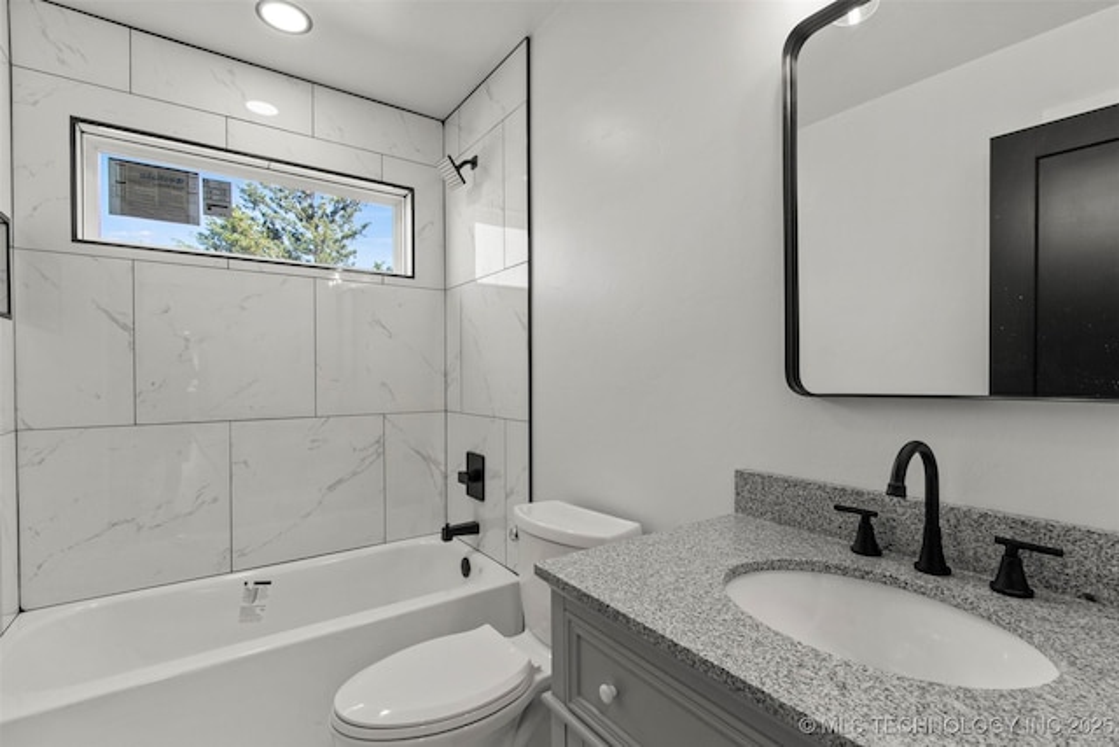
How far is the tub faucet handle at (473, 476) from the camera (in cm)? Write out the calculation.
Edge pixels: (471, 451), (471, 498)
Physical span ≈ 21.5 cm
Span in the image = 498 − 451 = 47 px
Focal length ≈ 530 px
Depth = focal length × physical span / span in the image = 530 × 21.5 / 47 = 242.4 cm
